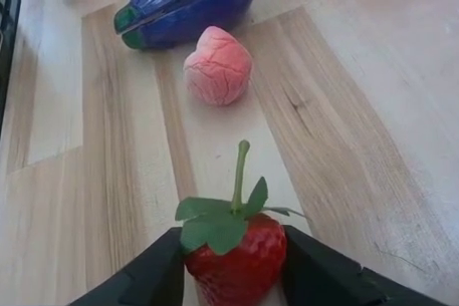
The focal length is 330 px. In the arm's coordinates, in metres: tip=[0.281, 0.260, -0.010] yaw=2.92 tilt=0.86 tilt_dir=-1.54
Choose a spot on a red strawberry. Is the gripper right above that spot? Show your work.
Red strawberry: at (234, 263)
Going straight down, the gripper lands at: (231, 237)
Gap right in the picture ≈ 0.004 m
Gap up in the picture ≈ -0.011 m
Picture right, in the arm's axes = (cos(yaw), sin(yaw)) = (cos(2.92), sin(2.92)) = (-0.976, 0.220)
Picture up, in the arm's axes = (-sin(yaw), cos(yaw)) = (-0.220, -0.976)
Move = gap right × picture right + gap up × picture up = 0.004 × (-0.976, 0.220) + (-0.011) × (-0.220, -0.976) = (-0.001, 0.012) m
New position = tip + move = (0.281, 0.260) + (-0.001, 0.012) = (0.280, 0.272) m
Distance to move = √((-0.001)² + 0.012²) = 0.012 m
Lined up (within 0.02 m)? 0.012 < 0.02, so yes
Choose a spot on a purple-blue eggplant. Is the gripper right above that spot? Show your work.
Purple-blue eggplant: at (180, 18)
Going straight down, the gripper lands at: (231, 237)
Gap right in the picture ≈ -0.019 m
Gap up in the picture ≈ 0.108 m
Picture right, in the arm's axes = (cos(yaw), sin(yaw)) = (cos(2.92), sin(2.92)) = (-0.976, 0.220)
Picture up, in the arm's axes = (-sin(yaw), cos(yaw)) = (-0.220, -0.976)
Move = gap right × picture right + gap up × picture up = -0.019 × (-0.976, 0.220) + 0.108 × (-0.220, -0.976) = (-0.005, -0.110) m
New position = tip + move = (0.281, 0.260) + (-0.005, -0.110) = (0.276, 0.150) m
Distance to move = √((-0.005)² + (-0.110)²) = 0.110 m
Lined up (within 0.02 m)? 0.110 ≥ 0.02, so no
